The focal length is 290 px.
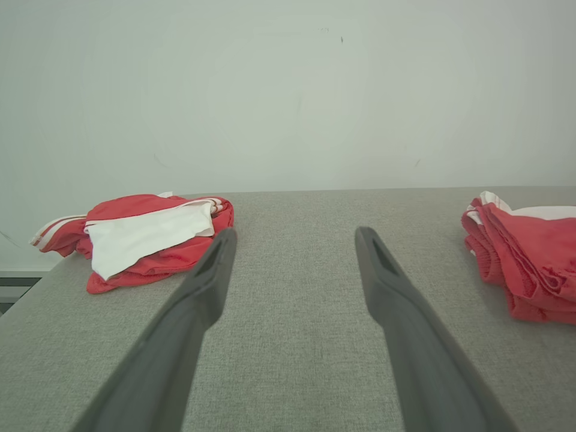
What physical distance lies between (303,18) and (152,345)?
2.067 feet

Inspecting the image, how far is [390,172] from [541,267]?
46.9 centimetres

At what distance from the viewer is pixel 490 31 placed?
1.799ft

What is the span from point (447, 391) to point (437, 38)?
26.62 inches

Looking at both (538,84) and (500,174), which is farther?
(500,174)

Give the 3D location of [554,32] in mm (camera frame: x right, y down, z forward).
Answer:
(521, -361, 545)

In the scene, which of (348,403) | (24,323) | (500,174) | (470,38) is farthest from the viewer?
(500,174)

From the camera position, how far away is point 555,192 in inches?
18.44

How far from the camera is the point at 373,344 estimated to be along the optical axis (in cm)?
22.3

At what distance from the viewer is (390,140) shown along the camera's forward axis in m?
0.635

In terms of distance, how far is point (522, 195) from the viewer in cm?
45.6

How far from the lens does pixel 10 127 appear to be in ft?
2.100

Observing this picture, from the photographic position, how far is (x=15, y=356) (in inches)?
9.35

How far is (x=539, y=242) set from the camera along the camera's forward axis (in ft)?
0.815

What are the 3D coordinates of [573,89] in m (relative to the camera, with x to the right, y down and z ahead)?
(0.599, -0.267, 0.584)

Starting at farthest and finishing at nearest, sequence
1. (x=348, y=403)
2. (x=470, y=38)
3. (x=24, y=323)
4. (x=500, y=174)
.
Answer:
(x=500, y=174) > (x=470, y=38) > (x=24, y=323) > (x=348, y=403)

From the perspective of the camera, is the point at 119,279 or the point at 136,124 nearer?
the point at 119,279

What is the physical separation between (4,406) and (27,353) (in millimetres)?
50

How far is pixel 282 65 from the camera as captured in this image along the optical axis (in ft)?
1.906

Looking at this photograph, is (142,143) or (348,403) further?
(142,143)

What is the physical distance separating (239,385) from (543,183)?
815 millimetres

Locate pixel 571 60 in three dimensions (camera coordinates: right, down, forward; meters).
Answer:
(0.575, -0.317, 0.562)

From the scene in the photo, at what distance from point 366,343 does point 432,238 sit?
17.6 centimetres
